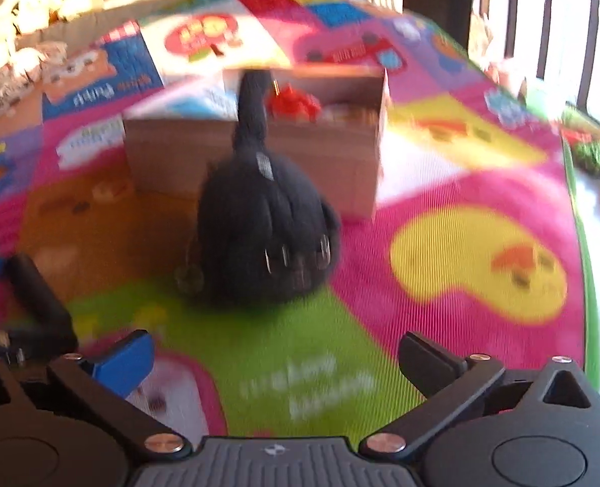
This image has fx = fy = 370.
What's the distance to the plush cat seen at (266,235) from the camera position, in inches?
Approximately 7 inches

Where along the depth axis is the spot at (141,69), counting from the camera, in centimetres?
Approximately 53 centimetres

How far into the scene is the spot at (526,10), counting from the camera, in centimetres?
Approximately 257 centimetres

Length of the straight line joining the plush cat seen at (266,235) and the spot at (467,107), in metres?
Approximately 0.49 metres

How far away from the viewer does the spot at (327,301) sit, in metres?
Approximately 0.20 metres

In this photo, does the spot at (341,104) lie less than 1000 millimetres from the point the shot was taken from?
Yep

